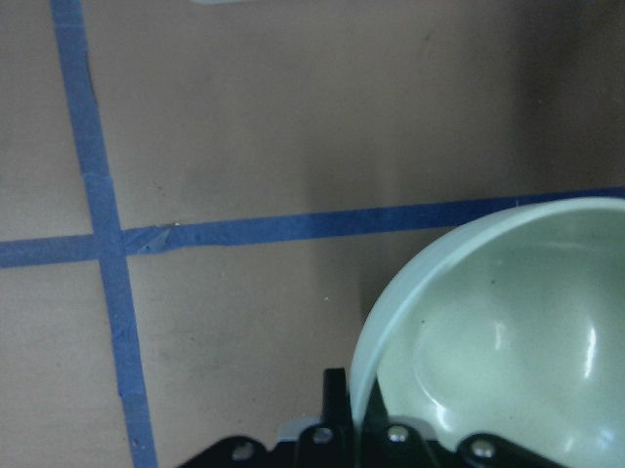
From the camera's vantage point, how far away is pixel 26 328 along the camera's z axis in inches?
6.86

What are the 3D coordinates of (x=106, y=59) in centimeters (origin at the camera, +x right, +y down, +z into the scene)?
(-7.2, -6.1, 15.7)

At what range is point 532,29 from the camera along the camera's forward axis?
169 mm

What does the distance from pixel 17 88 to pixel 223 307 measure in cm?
10.7

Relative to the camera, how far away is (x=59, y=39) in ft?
0.508

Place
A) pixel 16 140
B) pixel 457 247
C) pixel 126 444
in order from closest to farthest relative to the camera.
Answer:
pixel 457 247 < pixel 16 140 < pixel 126 444

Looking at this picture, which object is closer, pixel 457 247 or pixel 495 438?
pixel 495 438

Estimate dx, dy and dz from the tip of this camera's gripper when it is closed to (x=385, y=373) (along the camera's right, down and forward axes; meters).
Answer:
(0.015, -0.005, 0.012)

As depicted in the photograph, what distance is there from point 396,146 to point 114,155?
4.10 inches

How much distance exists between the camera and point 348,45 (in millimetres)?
164

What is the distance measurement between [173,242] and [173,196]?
0.018m

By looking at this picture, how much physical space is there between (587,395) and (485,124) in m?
0.109

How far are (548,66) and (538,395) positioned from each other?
0.127 m

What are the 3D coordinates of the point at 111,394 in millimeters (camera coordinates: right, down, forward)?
(-82, 65, 183)

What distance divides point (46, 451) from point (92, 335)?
5.6 centimetres

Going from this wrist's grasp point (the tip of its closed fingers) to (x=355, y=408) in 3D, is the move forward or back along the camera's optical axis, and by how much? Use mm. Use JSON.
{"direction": "back", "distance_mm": 29}

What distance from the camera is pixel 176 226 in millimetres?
172

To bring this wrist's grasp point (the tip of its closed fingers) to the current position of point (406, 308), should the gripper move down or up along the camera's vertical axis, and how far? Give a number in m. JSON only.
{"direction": "up", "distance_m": 0.033}

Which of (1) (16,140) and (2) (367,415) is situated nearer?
(2) (367,415)

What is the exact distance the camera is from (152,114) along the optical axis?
6.40 inches

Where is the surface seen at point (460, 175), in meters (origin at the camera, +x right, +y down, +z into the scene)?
(0.057, -0.023, 0.178)

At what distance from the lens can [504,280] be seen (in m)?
0.168

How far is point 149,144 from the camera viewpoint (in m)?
0.165

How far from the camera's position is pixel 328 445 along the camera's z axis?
0.109 m

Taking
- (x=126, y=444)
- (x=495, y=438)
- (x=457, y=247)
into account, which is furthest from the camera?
(x=126, y=444)

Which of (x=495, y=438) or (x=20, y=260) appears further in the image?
(x=20, y=260)

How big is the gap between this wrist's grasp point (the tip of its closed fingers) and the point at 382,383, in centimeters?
1.8
